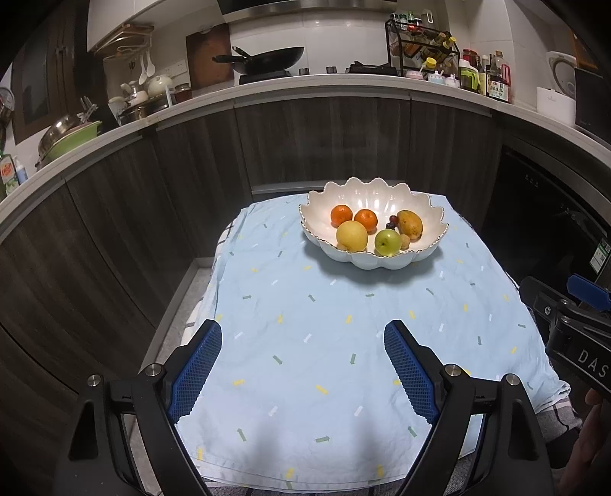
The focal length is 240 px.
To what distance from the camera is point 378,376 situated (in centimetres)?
24.3

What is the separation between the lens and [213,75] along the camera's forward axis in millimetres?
918

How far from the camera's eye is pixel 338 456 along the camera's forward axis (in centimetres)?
17.4

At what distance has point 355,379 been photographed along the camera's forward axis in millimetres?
245

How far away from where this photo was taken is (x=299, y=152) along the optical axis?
0.737 m

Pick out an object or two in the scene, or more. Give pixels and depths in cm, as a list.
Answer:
- mango [410, 224]: 40.8 cm
- white scalloped bowl [382, 264]: 33.6 cm
- blue cloth [324, 324]: 31.2 cm
- yellow fruit [351, 235]: 38.0 cm
- wok [263, 61]: 66.1 cm
- green apple [388, 242]: 37.0 cm

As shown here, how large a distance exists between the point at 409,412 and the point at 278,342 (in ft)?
0.612

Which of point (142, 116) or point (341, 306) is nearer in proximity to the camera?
point (341, 306)

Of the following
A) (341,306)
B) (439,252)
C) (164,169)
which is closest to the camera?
(341,306)

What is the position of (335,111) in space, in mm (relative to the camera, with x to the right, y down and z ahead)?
(103, -467, 634)

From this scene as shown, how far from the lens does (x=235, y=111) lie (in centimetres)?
64.6

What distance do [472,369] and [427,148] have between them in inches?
28.69

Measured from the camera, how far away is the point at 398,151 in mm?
698

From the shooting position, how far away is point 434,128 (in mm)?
617

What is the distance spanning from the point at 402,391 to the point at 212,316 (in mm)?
279

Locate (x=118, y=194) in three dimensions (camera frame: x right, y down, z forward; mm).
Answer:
(-606, -214, 579)

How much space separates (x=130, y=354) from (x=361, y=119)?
1106 mm
